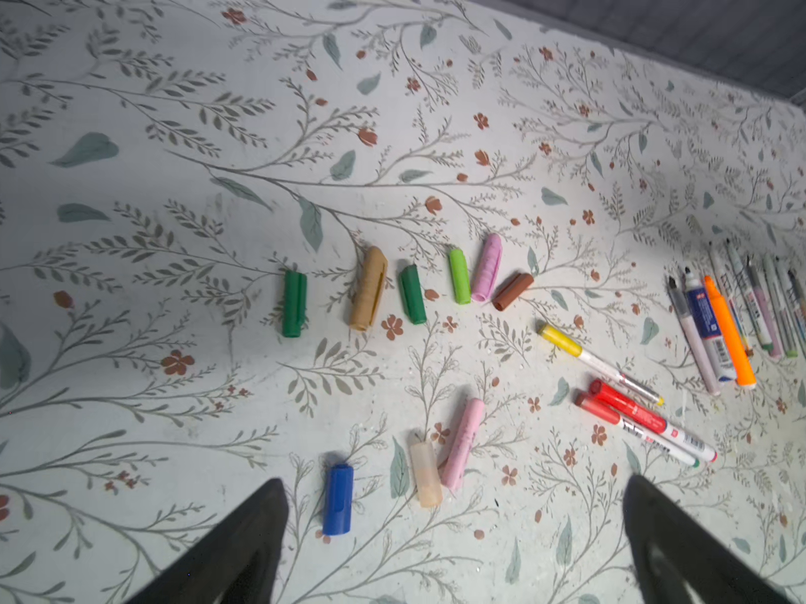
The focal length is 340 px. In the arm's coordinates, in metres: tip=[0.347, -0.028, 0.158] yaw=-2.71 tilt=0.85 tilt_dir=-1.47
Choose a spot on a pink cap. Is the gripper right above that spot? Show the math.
Pink cap: pixel (484, 275)
Spot straight below the gripper: (373, 455)
Gap right in the image ≈ 0.079 m
Gap up in the image ≈ 0.126 m
Image right, in the arm's axes = (cos(yaw), sin(yaw)) = (cos(-2.71), sin(-2.71)) = (-0.908, -0.418)
Image up, in the arm's axes = (-sin(yaw), cos(yaw)) = (0.418, -0.908)
Move = gap right · image right + gap up · image up = 0.079 · (-0.908, -0.418) + 0.126 · (0.418, -0.908) = (-0.019, -0.147) m
Goal = tip + move = (0.347, -0.028) + (-0.019, -0.147) = (0.328, -0.175) m
Distance to move = √((-0.019)² + (-0.147)²) = 0.148 m
Lined up (within 0.02 m)? 0.148 ≥ 0.02, so no
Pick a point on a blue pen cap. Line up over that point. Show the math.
Blue pen cap: pixel (337, 523)
Spot straight below the gripper: (373, 455)
Gap right in the image ≈ -0.020 m
Gap up in the image ≈ -0.032 m
Image right, in the arm's axes = (cos(yaw), sin(yaw)) = (cos(-2.71), sin(-2.71)) = (-0.908, -0.418)
Image up, in the arm's axes = (-sin(yaw), cos(yaw)) = (0.418, -0.908)
Move = gap right · image right + gap up · image up = -0.020 · (-0.908, -0.418) + (-0.032) · (0.418, -0.908) = (0.005, 0.037) m
Goal = tip + move = (0.347, -0.028) + (0.005, 0.037) = (0.352, 0.009) m
Distance to move = √(0.005² + 0.037²) = 0.037 m
Lined up already (within 0.02 m)? 0.037 ≥ 0.02, so no
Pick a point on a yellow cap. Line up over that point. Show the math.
Yellow cap: pixel (548, 332)
Spot straight below the gripper: (373, 455)
Gap right in the image ≈ 0.139 m
Gap up in the image ≈ 0.087 m
Image right, in the arm's axes = (cos(yaw), sin(yaw)) = (cos(-2.71), sin(-2.71)) = (-0.908, -0.418)
Image up, in the arm's axes = (-sin(yaw), cos(yaw)) = (0.418, -0.908)
Move = gap right · image right + gap up · image up = 0.139 · (-0.908, -0.418) + 0.087 · (0.418, -0.908) = (-0.090, -0.137) m
Goal = tip + move = (0.347, -0.028) + (-0.090, -0.137) = (0.257, -0.165) m
Distance to move = √((-0.090)² + (-0.137)²) = 0.164 m
Lined up already (within 0.02 m)? 0.164 ≥ 0.02, so no
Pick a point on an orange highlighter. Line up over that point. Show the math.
Orange highlighter: pixel (726, 323)
Spot straight below the gripper: (373, 455)
Gap right in the image ≈ 0.381 m
Gap up in the image ≈ 0.114 m
Image right, in the arm's axes = (cos(yaw), sin(yaw)) = (cos(-2.71), sin(-2.71)) = (-0.908, -0.418)
Image up, in the arm's axes = (-sin(yaw), cos(yaw)) = (0.418, -0.908)
Move = gap right · image right + gap up · image up = 0.381 · (-0.908, -0.418) + 0.114 · (0.418, -0.908) = (-0.298, -0.263) m
Goal = tip + move = (0.347, -0.028) + (-0.298, -0.263) = (0.049, -0.291) m
Distance to move = √((-0.298)² + (-0.263)²) = 0.397 m
Lined up already (within 0.02 m)? 0.397 ≥ 0.02, so no
